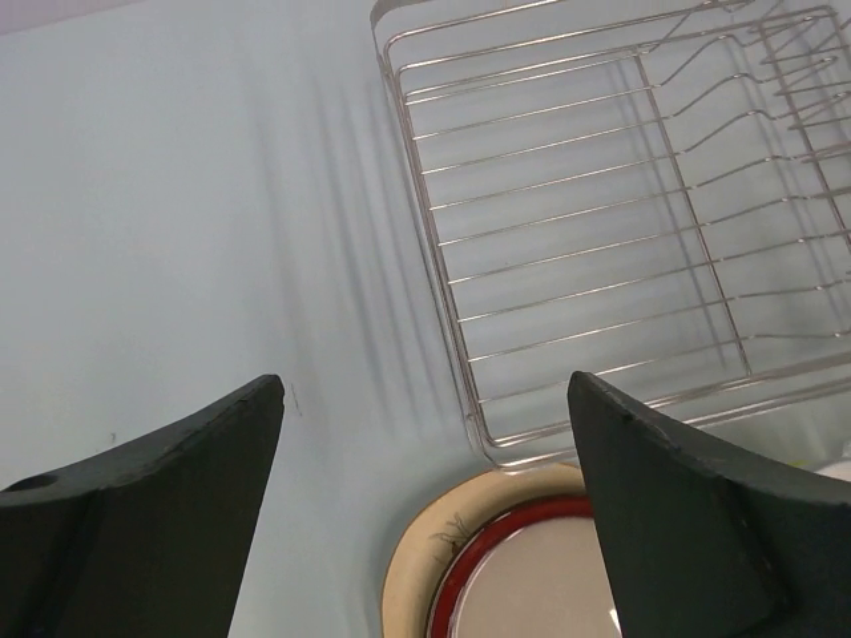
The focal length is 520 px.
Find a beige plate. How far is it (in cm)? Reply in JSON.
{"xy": [442, 528], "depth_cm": 35.2}
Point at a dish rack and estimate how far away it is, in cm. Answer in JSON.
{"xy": [630, 182], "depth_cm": 41.9}
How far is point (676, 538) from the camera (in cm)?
7.9
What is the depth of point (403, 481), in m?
0.375
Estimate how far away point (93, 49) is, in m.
0.447
